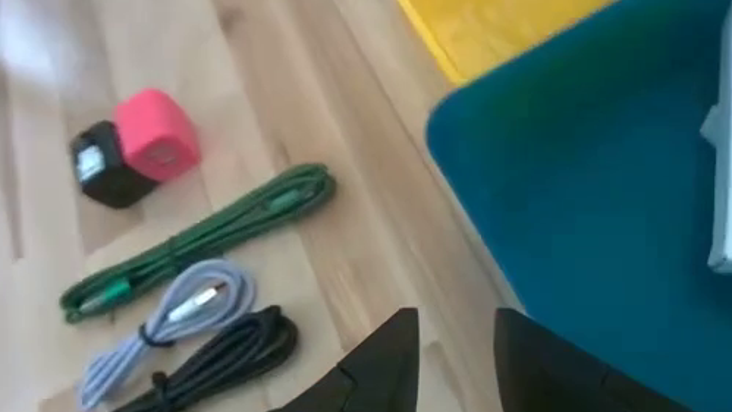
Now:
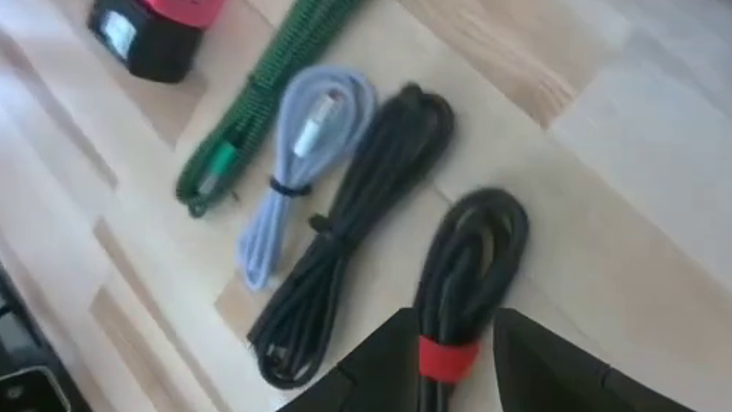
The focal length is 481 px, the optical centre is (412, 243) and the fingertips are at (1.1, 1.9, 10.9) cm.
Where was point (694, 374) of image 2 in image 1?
out of view
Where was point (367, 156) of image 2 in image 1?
[221, 345]
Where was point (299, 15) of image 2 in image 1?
[230, 216]
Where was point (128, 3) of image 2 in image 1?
[111, 146]
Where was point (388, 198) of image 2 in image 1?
[221, 384]
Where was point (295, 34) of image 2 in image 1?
[220, 226]
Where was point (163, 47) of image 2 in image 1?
[120, 184]
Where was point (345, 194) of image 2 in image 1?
[192, 366]
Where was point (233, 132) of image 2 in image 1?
[135, 273]
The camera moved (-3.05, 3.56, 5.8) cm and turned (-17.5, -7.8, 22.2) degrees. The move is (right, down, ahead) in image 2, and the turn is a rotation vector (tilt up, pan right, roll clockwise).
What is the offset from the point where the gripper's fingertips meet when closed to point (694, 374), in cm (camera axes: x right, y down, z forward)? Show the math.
Same point in image 1: out of view, so can't triangulate
Depth by eye: about 15.7 cm
Right of the camera = (x - centre x) * depth / focal length = (694 - 412) * 15.7 / 481 = 9.2 cm
Down from the camera = (y - centre y) * depth / focal length = (374 - 243) * 15.7 / 481 = 4.3 cm
Offset = (right, down, depth) - fingertips = (9.2, 4.3, 15.7) - (1.1, 1.9, 10.9) = (8.1, 2.4, 4.8) cm
Between the fingers? no
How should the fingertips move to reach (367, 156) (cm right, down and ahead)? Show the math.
Same point in image 1: (221, 345)
Lens distortion: small
With the camera's turn undone = (221, 345) rotated by (17.5, 7.8, -22.2) degrees = (319, 247)
Parallax in y = 247 - 156 = 91 px
Pixels from centre = 247 - 243 = 4 px
Depth = (focal length * move down - pixels from centre * move ahead) / parallax = (481 * 3.56 - 4 * 5.8) / 91 = (1712.36 - 23.2) / 91 = 1689.16 / 91 = 18.6 cm
Right of the camera = (x - centre x) * depth / focal length = (367 - 412) * 18.6 / 481 = -1.7 cm
Down from the camera = (y - centre y) * depth / focal length = (156 - 243) * 18.6 / 481 = -3.4 cm
Offset = (right, down, depth) - fingertips = (-1.7, -3.4, 18.6) - (1.1, 1.9, 10.9) = (-2.8, -5.3, 7.7) cm
Between the fingers? no
